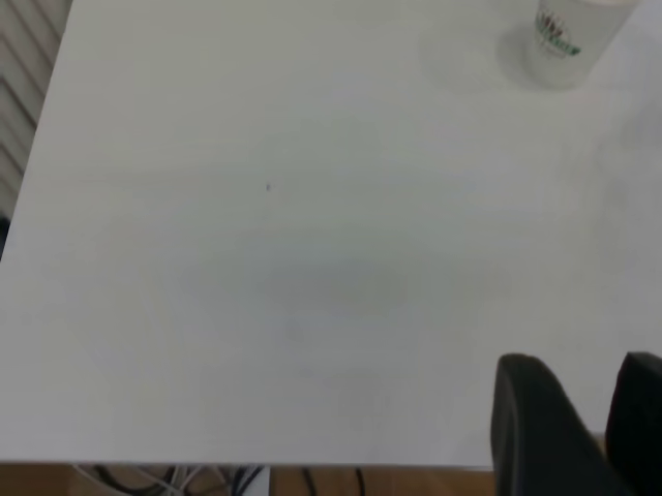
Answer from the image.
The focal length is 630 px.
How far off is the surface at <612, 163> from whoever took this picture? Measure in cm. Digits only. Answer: 56.7
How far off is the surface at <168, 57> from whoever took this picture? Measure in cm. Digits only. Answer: 63.0
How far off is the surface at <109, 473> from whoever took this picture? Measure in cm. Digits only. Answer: 132.9
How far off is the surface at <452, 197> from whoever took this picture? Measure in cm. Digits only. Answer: 55.4
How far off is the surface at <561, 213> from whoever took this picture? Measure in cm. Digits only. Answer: 54.5
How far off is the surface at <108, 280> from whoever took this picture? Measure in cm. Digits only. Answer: 52.4
